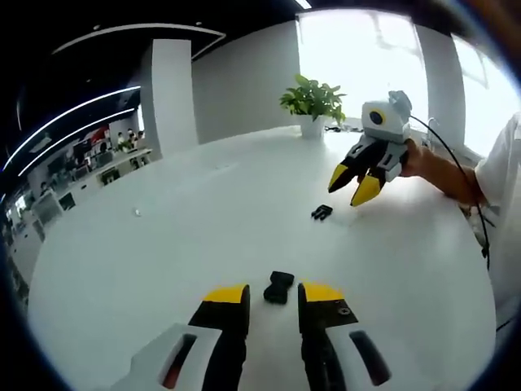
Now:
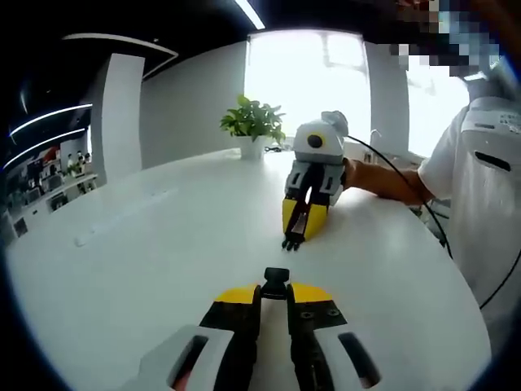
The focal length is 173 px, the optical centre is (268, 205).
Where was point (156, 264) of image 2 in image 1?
[219, 232]
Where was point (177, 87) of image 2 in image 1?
[229, 66]
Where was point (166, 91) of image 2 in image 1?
[218, 71]
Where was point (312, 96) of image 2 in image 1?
[369, 77]
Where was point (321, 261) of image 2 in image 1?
[374, 244]
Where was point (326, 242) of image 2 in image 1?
[381, 227]
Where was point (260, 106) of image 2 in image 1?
[319, 85]
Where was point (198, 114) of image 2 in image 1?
[254, 92]
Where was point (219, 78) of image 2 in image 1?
[272, 57]
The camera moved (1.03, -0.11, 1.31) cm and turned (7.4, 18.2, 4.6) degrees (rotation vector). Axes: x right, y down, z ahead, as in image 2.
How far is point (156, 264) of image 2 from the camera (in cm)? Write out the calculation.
Same point in image 1: (219, 232)
Lens distortion: too large to triangulate
Estimated depth ≈ 16.2 cm
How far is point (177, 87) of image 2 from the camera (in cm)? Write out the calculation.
Same point in image 1: (229, 66)
Lens distortion: too large to triangulate
Estimated depth ≈ 202.2 cm
